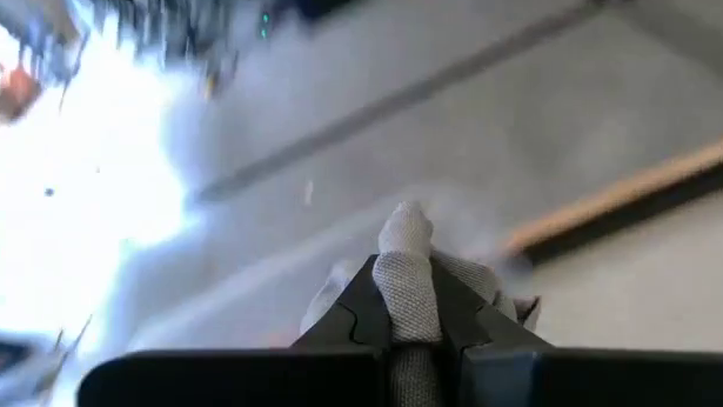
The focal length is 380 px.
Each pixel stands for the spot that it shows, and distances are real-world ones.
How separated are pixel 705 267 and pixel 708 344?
0.062 meters

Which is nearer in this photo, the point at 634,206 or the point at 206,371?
the point at 206,371

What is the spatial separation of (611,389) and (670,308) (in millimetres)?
343

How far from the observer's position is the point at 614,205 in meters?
0.340

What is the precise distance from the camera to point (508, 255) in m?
0.352

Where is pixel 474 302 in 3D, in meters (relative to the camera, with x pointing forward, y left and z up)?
(0.075, -0.022, -0.020)

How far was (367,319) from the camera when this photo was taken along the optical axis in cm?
6.7

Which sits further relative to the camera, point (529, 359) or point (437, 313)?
point (437, 313)

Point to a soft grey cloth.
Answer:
(401,277)

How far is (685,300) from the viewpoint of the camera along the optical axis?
0.952 feet

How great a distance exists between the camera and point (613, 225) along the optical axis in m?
0.338

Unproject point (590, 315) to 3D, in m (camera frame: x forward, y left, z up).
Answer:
(0.309, -0.190, -0.093)

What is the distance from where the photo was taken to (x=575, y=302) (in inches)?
12.54

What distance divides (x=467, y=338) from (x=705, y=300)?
13.30 inches

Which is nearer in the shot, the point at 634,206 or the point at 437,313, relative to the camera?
the point at 437,313

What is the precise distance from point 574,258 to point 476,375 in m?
0.337

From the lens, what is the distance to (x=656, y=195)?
0.335 meters

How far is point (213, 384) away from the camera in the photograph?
0.113 feet
